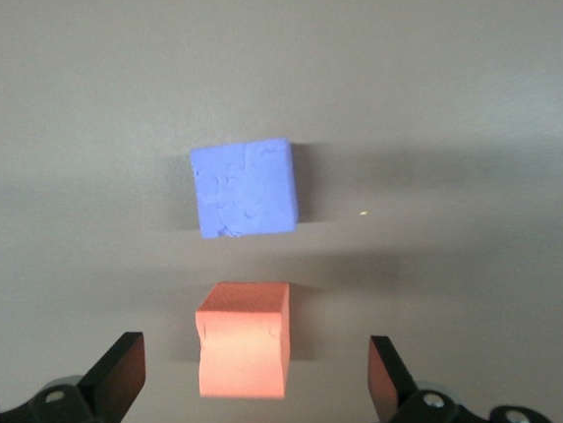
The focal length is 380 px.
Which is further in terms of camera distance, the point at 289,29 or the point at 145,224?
the point at 145,224

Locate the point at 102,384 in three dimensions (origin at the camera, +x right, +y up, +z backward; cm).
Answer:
(-5.5, -5.3, -11.5)

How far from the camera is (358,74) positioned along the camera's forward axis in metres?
0.28

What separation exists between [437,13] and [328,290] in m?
0.22

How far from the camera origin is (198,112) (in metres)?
0.29

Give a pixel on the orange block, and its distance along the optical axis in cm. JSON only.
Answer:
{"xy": [244, 351], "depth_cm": 25.5}

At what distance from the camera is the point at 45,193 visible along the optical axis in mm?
309

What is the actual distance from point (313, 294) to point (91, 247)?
187 millimetres

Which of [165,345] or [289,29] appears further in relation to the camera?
[165,345]

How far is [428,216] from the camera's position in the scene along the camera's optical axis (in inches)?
11.35

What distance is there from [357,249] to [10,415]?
236mm

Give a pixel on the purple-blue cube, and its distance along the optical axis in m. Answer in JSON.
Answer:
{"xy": [244, 188], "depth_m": 0.238}

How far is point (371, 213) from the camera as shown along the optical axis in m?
0.29

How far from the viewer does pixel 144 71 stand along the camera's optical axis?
28.8 centimetres

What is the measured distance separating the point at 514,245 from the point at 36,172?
0.38 m

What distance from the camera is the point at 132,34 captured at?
0.28 meters

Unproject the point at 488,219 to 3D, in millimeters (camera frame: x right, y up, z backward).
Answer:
(156, -6, -285)

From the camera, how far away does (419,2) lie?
266 millimetres

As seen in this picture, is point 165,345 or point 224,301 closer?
point 224,301
